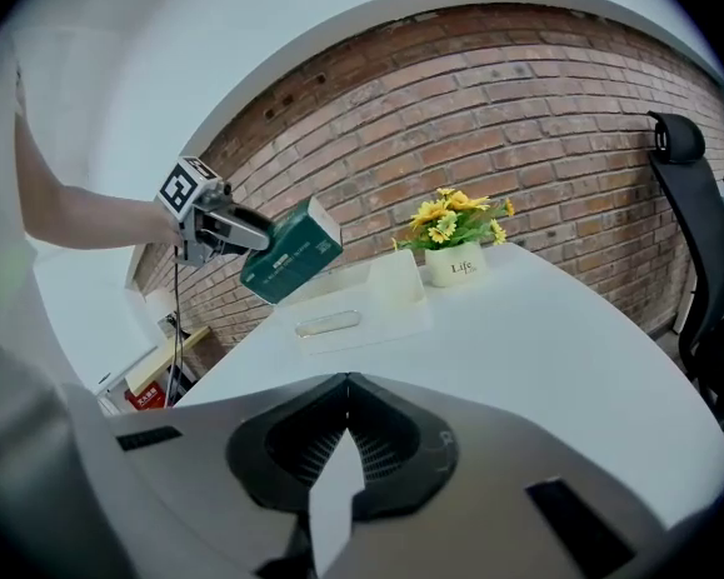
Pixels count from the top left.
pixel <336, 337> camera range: 29.9 cm.
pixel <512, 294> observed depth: 26.3 cm.
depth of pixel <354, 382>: 9.9 cm.
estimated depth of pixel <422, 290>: 27.6 cm.
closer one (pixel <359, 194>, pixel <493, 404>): Pixel <493, 404>.
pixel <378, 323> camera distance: 27.7 cm.
